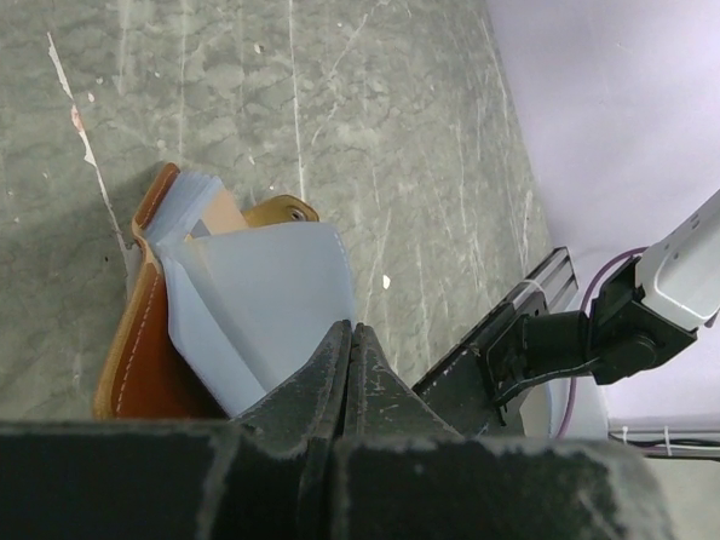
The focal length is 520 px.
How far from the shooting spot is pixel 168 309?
145 mm

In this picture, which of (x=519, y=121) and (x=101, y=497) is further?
(x=519, y=121)

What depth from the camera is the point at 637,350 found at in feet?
1.370

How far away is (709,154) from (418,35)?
0.417 meters

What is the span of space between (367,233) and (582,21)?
0.515 metres

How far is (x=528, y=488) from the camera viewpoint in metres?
0.031

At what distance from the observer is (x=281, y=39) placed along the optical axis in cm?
30.9

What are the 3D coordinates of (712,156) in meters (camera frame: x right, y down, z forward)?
(0.436, -0.140, 0.626)

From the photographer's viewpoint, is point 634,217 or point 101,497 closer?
point 101,497

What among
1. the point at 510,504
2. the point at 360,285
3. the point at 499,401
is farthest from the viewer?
the point at 499,401

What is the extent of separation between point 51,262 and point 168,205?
43 millimetres

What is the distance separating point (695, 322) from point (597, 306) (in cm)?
8.1

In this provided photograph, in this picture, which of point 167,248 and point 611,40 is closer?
point 167,248

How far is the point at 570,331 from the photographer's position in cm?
46.8

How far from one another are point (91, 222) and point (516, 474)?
0.200 m

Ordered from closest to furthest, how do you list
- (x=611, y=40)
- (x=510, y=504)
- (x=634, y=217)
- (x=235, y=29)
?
(x=510, y=504)
(x=235, y=29)
(x=611, y=40)
(x=634, y=217)

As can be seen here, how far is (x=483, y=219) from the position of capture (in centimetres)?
51.6

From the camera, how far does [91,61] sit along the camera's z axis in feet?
0.684

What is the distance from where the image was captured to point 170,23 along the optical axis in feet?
0.800

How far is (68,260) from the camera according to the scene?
187mm

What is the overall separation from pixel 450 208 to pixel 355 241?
154 millimetres

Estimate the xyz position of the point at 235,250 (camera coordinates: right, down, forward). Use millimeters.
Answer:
(-38, -6, 163)

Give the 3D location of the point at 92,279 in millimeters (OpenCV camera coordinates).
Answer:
(-97, 3, 193)
